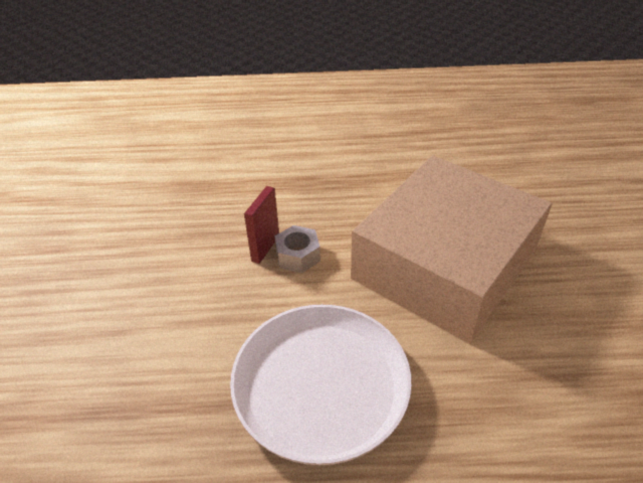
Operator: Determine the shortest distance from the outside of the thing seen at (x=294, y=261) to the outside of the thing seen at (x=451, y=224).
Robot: around 3.5 centimeters
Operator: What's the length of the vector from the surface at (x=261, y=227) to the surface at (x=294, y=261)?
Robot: around 4.2 centimeters
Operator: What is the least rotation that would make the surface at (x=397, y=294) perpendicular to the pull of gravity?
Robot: around 90°
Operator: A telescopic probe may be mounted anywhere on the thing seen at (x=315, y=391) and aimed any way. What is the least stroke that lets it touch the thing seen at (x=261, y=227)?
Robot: around 7.6 centimeters
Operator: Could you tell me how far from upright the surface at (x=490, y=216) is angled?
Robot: around 90°
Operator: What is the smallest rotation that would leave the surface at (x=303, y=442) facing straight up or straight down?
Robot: around 0°
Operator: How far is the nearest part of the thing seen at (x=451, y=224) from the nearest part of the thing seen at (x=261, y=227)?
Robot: around 8.5 centimeters
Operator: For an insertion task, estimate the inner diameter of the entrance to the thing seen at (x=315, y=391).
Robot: around 12.9 centimeters
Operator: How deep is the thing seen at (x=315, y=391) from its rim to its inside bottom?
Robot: around 1.4 centimeters
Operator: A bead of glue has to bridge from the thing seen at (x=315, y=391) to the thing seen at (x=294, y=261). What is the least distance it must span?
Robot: around 5.3 centimeters
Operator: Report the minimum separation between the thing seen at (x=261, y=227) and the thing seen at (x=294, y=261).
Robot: around 0.6 centimeters
